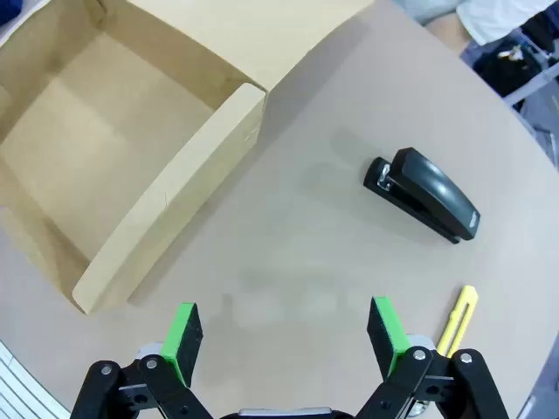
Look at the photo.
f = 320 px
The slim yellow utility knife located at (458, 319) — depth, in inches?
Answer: I'd estimate 10.9 inches.
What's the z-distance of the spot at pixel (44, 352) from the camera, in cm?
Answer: The camera is 21.6 centimetres from the spot at pixel (44, 352).
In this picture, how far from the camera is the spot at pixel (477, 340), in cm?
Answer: Depth: 28.4 centimetres.
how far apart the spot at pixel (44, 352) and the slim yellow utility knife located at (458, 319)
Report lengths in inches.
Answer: The distance is about 16.0 inches.
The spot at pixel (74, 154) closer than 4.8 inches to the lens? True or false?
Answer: False
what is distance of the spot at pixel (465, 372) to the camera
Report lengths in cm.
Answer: 8.4 centimetres from the camera.
